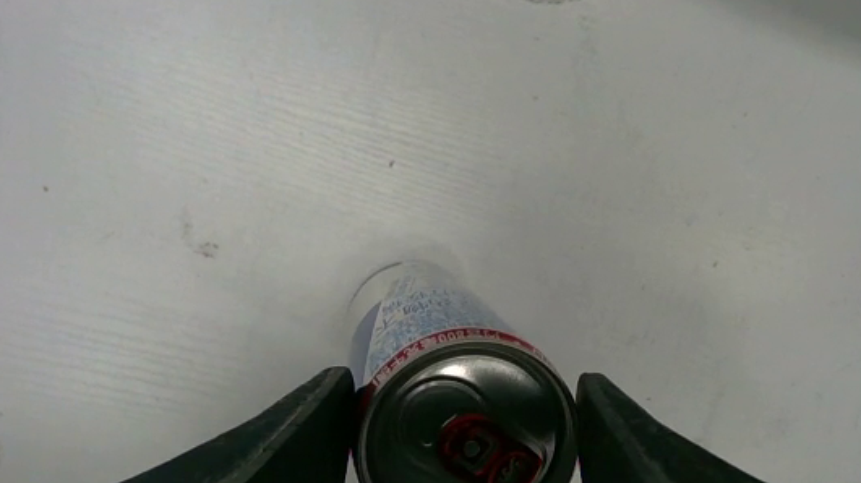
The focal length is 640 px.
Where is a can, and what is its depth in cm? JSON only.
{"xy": [466, 448], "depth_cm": 13.9}
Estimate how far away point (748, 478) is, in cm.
8.5
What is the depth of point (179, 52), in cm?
25.0
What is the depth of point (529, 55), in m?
0.280
